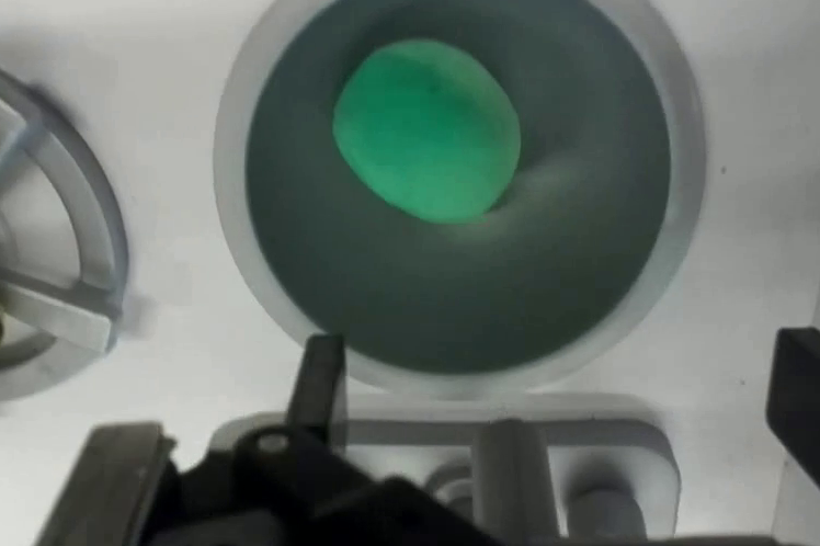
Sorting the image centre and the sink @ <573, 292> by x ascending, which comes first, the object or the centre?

the centre

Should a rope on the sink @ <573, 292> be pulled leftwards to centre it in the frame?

yes

